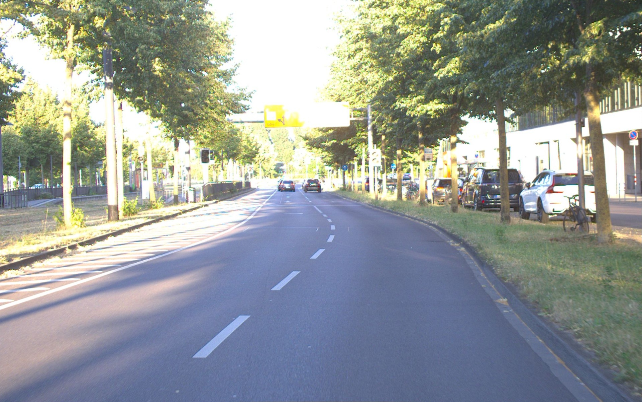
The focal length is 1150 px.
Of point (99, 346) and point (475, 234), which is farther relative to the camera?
point (475, 234)

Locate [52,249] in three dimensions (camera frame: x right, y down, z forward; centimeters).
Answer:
(-493, 97, 2123)

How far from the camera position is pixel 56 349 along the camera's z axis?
32.3 feet

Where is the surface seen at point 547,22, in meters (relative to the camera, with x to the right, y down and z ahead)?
(4.43, -3.36, 22.23)

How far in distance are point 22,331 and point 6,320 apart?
3.18 ft

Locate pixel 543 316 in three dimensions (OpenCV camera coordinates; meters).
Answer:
(2.18, 1.15, 11.11)

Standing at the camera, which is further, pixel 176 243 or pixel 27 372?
pixel 176 243

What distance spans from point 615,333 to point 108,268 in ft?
35.4

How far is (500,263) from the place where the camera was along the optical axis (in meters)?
17.6

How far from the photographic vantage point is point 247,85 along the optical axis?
61483mm

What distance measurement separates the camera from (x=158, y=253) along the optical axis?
2147cm

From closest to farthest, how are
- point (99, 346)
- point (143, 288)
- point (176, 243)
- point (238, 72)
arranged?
point (99, 346) < point (143, 288) < point (176, 243) < point (238, 72)

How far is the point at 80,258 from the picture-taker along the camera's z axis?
2046 cm

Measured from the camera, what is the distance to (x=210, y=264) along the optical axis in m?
19.0

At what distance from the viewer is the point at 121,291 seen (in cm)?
1468

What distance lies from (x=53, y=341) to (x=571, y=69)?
51.7 ft

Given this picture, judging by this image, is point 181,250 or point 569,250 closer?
point 569,250

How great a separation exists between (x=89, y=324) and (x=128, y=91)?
29.7 meters

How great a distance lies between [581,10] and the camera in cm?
2169

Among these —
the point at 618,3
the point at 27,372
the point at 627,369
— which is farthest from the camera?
the point at 618,3

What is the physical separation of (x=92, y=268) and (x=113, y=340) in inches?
318

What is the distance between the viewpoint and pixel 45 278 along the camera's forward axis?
16688mm

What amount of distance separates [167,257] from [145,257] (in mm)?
384
